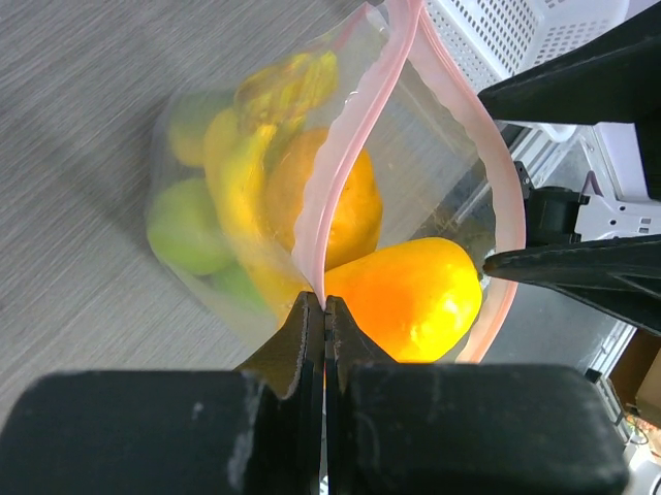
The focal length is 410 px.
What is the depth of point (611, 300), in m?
0.156
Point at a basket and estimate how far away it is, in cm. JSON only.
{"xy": [497, 38], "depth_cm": 57.7}
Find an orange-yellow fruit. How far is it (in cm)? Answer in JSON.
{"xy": [411, 294], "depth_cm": 18.0}
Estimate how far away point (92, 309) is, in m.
0.377
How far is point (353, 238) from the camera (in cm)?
21.3
